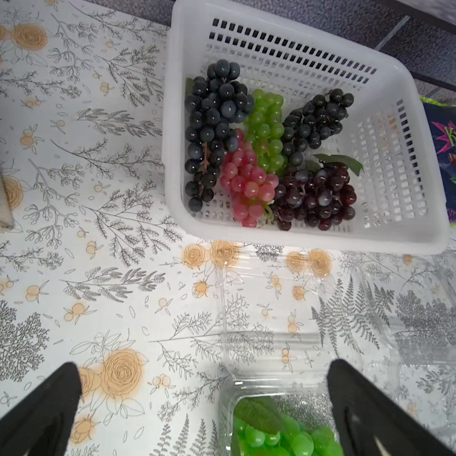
The white basket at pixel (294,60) lies roughly 38.5 centimeters from the fingertips.
